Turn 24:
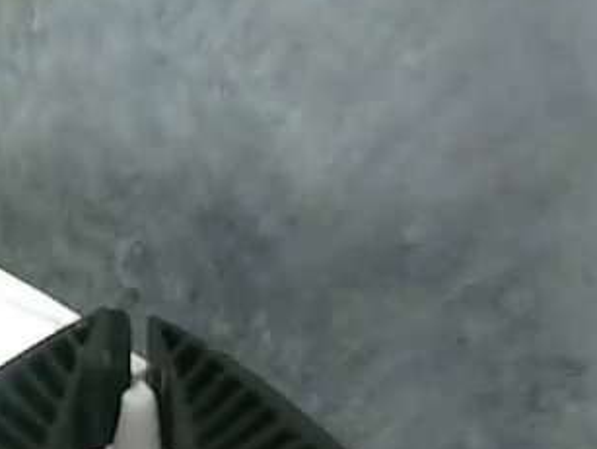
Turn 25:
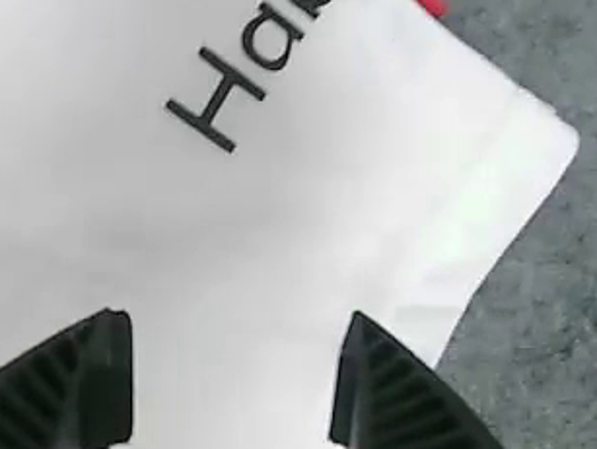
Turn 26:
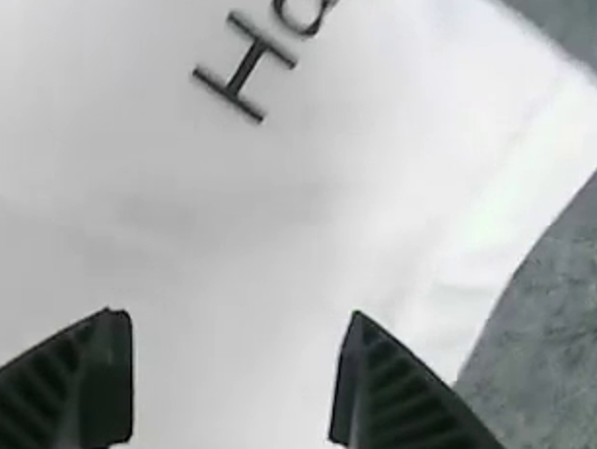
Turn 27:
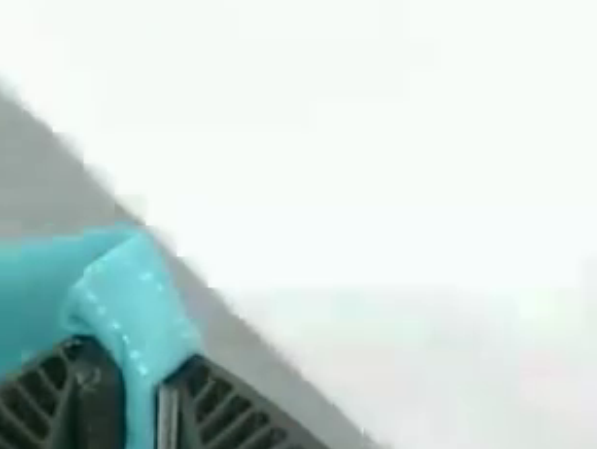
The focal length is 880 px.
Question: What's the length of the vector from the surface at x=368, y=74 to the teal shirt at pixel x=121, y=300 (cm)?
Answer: approximately 27.7 cm

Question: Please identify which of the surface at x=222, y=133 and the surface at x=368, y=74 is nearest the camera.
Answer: the surface at x=368, y=74

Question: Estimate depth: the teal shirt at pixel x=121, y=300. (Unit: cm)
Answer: approximately 13.1 cm

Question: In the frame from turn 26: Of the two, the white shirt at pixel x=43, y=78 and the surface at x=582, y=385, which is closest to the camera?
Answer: the white shirt at pixel x=43, y=78

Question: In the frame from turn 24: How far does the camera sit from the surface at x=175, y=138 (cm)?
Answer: approximately 26.2 cm

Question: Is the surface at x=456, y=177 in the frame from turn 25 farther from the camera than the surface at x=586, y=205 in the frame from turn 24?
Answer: no

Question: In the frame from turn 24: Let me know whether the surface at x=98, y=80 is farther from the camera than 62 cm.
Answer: no

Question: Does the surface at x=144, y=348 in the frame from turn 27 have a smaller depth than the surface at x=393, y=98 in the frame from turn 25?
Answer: yes

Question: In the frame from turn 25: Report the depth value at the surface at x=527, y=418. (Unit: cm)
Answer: approximately 29.1 cm

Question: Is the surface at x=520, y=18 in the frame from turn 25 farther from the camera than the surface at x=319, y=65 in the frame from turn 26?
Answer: yes

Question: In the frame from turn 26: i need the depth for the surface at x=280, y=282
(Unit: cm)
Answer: approximately 18.4 cm

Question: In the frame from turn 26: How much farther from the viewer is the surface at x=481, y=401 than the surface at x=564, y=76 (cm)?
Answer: approximately 7.5 cm

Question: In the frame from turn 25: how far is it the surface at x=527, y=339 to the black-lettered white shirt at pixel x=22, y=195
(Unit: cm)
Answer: approximately 17.9 cm

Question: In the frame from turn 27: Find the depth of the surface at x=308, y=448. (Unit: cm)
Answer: approximately 10.4 cm

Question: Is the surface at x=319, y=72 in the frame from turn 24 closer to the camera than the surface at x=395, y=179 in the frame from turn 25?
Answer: no

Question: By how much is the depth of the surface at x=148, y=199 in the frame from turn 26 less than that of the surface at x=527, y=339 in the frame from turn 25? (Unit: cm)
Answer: 12.0 cm

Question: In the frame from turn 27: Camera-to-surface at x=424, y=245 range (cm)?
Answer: approximately 43.7 cm

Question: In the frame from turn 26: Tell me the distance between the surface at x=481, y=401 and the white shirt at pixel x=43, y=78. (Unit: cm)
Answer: approximately 16.8 cm

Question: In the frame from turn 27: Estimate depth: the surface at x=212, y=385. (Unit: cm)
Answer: approximately 11.7 cm

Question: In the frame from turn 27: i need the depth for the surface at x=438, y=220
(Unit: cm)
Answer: approximately 42.5 cm

